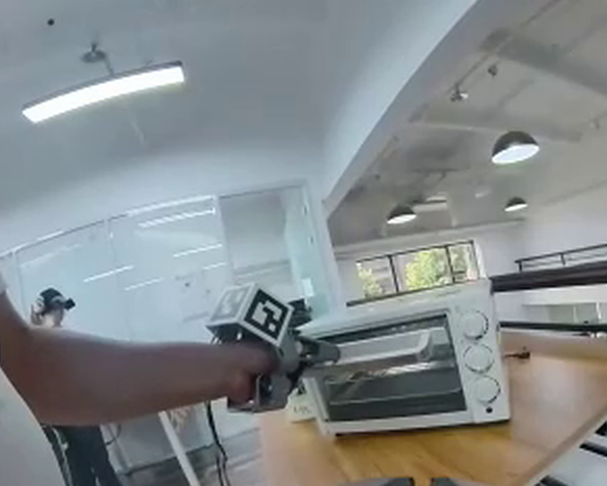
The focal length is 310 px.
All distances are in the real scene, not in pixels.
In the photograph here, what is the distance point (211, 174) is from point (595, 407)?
3788 millimetres

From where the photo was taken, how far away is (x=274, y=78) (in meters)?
3.521

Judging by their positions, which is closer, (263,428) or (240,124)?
(263,428)

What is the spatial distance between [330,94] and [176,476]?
383.0 cm

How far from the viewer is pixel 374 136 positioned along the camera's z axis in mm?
2429

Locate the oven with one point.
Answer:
[399,366]

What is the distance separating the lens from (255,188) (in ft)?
12.112

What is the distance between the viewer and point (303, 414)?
834mm

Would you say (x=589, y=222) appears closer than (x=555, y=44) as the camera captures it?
No

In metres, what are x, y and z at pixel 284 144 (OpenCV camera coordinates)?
(-0.237, -1.103, 3.790)

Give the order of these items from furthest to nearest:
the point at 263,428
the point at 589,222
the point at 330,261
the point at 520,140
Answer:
the point at 589,222 → the point at 330,261 → the point at 520,140 → the point at 263,428

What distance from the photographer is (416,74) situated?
169.2 centimetres

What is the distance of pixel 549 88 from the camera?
3.399m

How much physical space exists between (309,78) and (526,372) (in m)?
3.708

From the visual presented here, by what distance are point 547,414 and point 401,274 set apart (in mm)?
5265

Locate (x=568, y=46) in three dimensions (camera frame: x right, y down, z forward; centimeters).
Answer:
(268.4, -251.3, 264.1)

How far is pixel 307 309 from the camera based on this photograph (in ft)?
13.632

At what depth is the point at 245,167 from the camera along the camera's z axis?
371.2 centimetres
